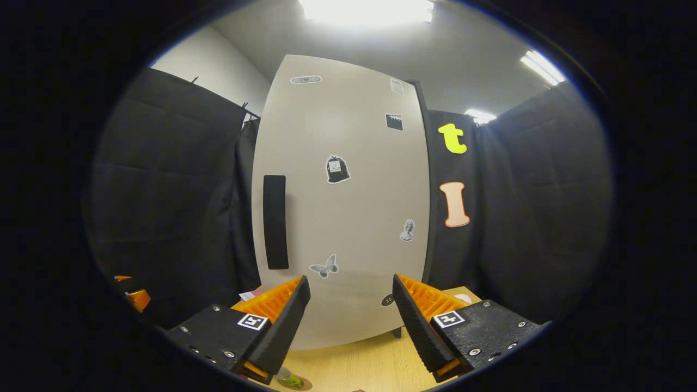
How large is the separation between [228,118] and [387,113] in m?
1.30

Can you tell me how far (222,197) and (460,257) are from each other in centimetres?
150.1

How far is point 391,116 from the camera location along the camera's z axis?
341 mm

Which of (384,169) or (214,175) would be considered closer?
(384,169)

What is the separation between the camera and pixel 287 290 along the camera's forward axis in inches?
4.46

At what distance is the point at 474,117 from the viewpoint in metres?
1.02

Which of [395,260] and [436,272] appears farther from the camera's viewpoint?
[436,272]

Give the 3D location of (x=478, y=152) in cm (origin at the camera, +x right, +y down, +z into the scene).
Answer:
(93.5, -39.5, 96.4)

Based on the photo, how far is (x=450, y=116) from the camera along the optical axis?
41.23 inches

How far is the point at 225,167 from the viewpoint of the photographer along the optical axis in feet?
2.95

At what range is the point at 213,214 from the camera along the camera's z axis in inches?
32.30

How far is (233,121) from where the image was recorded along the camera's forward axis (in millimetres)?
975

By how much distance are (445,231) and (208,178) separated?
1.51m

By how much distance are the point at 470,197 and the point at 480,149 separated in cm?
44.4

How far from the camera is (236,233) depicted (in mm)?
839

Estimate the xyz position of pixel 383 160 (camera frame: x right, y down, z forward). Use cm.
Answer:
(6.6, -8.8, 33.0)

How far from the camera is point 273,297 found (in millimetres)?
96

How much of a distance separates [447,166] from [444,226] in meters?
0.43

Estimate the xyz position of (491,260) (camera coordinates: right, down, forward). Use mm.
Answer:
(833, 402, 713)

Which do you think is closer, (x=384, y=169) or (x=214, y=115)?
(x=384, y=169)

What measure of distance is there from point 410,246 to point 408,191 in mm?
137
